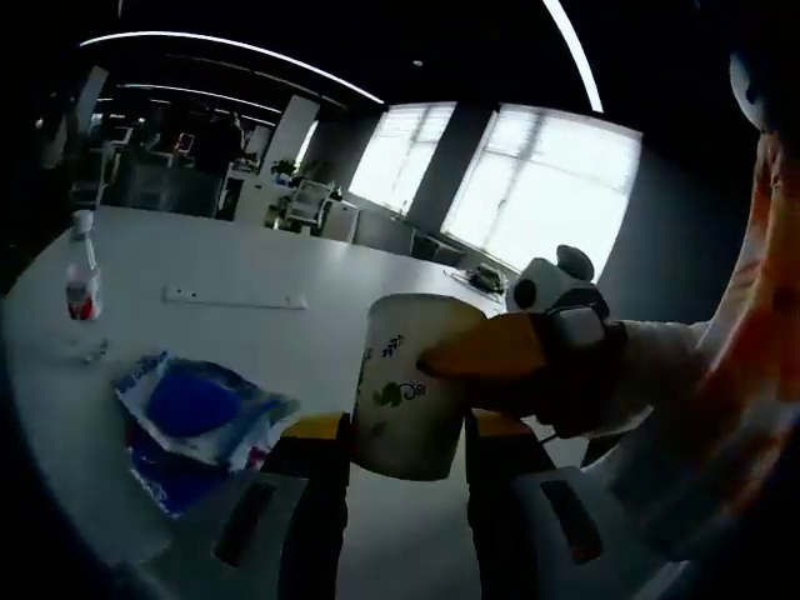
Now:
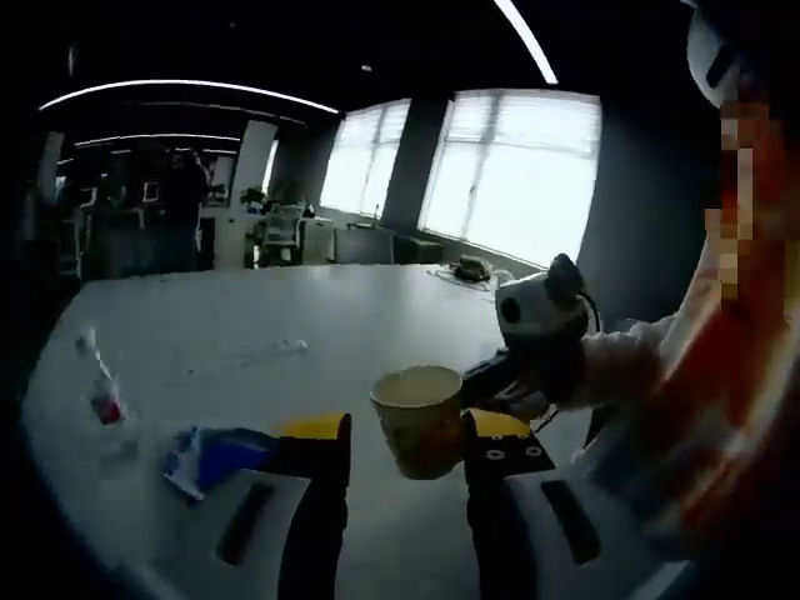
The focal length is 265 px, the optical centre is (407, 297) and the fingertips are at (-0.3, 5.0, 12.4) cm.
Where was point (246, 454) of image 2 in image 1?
[212, 389]
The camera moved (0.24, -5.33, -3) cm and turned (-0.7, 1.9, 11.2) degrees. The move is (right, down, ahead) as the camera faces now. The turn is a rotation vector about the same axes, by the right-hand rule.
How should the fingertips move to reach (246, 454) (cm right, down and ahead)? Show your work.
In image 1: (212, 389)
Lens distortion: too large to triangulate
Estimated depth ≈ 22.4 cm
Right of the camera ≈ -18.6 cm
Down from the camera ≈ 18.2 cm
Offset = (right, down, depth) − fingertips = (-18.6, 18.2, 22.4) − (-0.3, 5.0, 12.4) = (-18.3, 13.2, 10.0) cm
Between the fingers? no
